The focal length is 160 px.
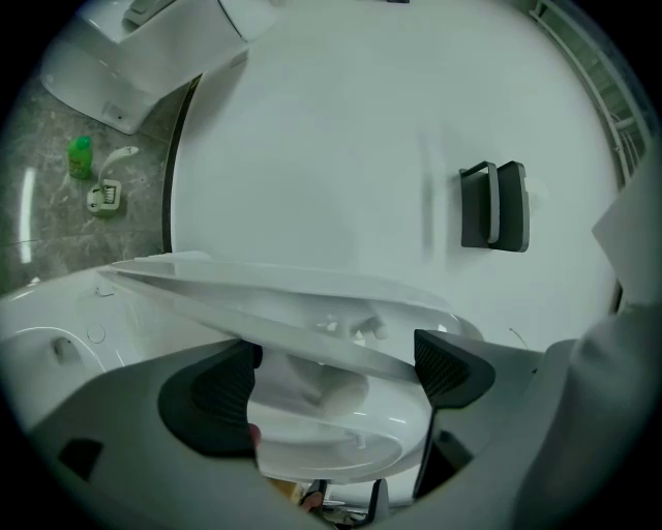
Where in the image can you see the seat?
[292,339]

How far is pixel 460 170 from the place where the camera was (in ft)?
0.81

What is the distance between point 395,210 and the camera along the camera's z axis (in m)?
0.29

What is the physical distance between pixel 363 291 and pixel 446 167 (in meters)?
0.34

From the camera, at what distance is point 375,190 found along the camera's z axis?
288 mm

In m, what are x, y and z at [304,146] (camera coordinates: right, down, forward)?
(-0.065, -0.260, 0.302)

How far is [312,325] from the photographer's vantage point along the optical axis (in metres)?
0.15

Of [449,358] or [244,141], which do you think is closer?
[449,358]

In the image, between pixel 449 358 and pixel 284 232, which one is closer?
pixel 449 358

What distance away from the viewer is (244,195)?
0.34 m

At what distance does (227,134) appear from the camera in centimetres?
33.6

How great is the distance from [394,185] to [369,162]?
0.07 m

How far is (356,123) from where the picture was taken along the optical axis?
0.897ft

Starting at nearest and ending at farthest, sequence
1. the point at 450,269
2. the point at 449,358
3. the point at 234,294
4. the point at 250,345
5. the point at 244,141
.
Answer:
the point at 449,358 < the point at 250,345 < the point at 234,294 < the point at 450,269 < the point at 244,141

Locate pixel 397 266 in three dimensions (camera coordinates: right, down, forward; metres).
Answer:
(0.128, 0.009, 0.299)

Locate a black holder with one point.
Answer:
(493,205)

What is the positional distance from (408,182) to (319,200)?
18.4 centimetres

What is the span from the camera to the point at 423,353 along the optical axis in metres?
0.07

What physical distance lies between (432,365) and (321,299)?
101 millimetres
